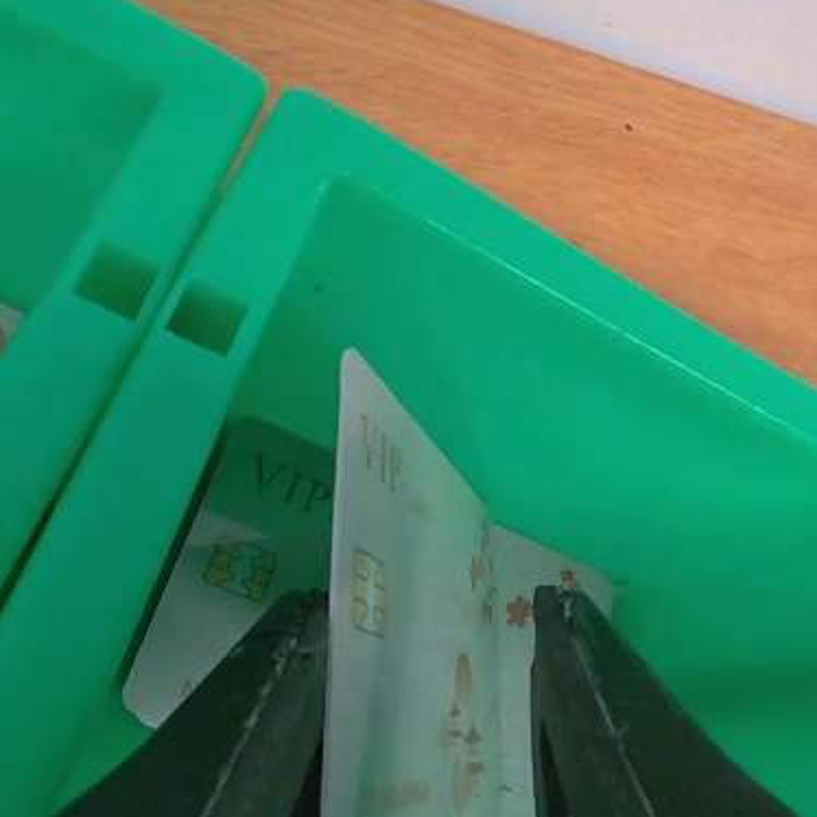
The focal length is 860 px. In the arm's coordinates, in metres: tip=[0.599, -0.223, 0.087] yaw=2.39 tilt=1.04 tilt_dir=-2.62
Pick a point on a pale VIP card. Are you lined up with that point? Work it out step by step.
Pale VIP card: pixel (254, 549)
Spot straight below the gripper: (405, 649)
Offset right in the image ≈ -0.006 m
Offset up in the image ≈ 0.025 m
Image right, in the arm's axes = (cos(yaw), sin(yaw)) = (cos(2.39), sin(2.39)) = (-0.731, 0.683)
Image up, in the arm's axes = (-sin(yaw), cos(yaw)) = (-0.683, -0.731)
Move = offset right · image right + offset up · image up = -0.006 · (-0.731, 0.683) + 0.025 · (-0.683, -0.731) = (-0.013, -0.022) m
New position = tip + move = (0.599, -0.223) + (-0.013, -0.022) = (0.586, -0.245) m
Length of the move = √((-0.013)² + (-0.022)²) = 0.026 m
Lined up (within 0.02 m)? 0.026 ≥ 0.02, so no
